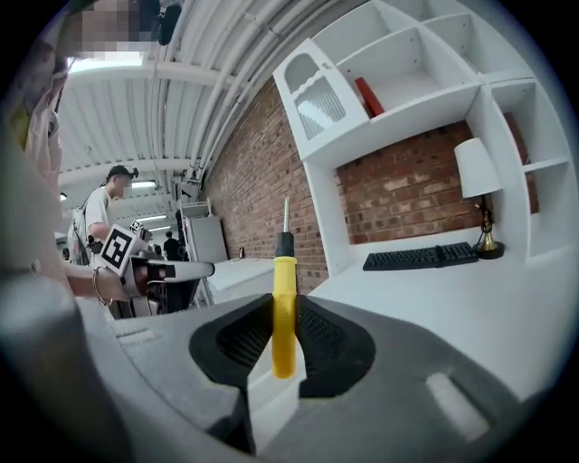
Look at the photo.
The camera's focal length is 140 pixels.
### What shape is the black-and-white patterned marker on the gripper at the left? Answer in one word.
Square

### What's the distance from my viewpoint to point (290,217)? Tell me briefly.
Roughly 1.09m from the viewpoint.

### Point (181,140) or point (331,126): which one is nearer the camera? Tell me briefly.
I'd say point (331,126).

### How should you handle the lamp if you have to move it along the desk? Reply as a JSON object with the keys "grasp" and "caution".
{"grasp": "hold it by the stem or base, not the shade", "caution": "move slowly, keep it upright and watch for any cord"}

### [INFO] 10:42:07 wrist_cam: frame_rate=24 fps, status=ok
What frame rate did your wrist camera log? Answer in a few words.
24 fps

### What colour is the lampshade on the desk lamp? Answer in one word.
White

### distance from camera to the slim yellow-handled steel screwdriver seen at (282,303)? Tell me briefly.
Estimated at 0.10m.

